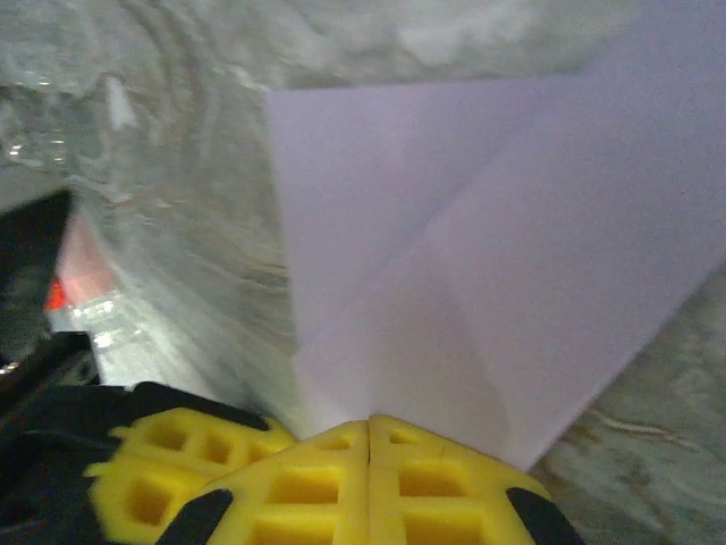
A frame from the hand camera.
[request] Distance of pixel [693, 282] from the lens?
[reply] 5.1 cm
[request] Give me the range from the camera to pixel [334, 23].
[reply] 7.7 cm
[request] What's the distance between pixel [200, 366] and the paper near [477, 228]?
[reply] 12.9 cm
